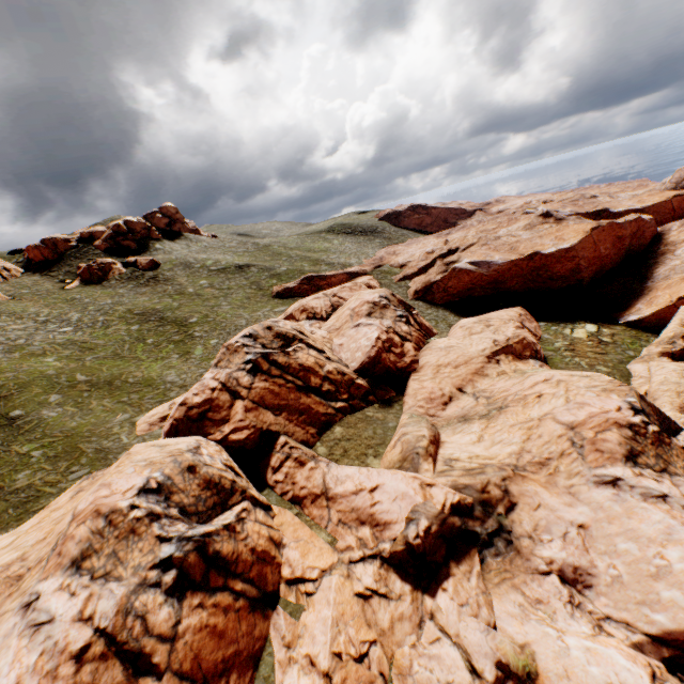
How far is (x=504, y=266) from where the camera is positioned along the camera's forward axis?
48094mm

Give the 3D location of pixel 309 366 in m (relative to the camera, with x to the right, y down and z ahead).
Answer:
(-2.91, 2.14, 30.50)

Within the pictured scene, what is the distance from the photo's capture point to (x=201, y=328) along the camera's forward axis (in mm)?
44312

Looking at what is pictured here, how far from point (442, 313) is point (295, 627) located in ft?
131

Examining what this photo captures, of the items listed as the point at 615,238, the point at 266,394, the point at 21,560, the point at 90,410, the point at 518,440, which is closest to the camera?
the point at 21,560

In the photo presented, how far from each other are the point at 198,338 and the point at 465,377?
103ft

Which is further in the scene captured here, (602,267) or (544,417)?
(602,267)

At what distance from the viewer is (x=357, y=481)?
22.8 meters

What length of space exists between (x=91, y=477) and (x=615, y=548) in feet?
104

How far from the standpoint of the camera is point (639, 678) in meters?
13.1

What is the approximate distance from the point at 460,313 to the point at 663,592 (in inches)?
1433

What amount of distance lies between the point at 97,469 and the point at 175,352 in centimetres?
1705

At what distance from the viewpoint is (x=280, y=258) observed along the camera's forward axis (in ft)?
232

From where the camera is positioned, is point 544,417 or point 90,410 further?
point 90,410

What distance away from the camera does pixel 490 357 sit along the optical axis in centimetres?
3350

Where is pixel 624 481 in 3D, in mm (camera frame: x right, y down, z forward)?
(14878, 7341, 18000)

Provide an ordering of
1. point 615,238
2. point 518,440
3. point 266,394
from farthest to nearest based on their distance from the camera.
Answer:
point 615,238 > point 266,394 > point 518,440

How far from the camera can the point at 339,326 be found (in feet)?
135

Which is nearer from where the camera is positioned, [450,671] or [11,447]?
[450,671]

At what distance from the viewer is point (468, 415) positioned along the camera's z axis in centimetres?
2777

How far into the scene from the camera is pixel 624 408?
68.5 ft

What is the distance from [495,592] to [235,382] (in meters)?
21.4

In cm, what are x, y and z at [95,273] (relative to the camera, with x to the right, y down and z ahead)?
(-4149, -1161, 5759)
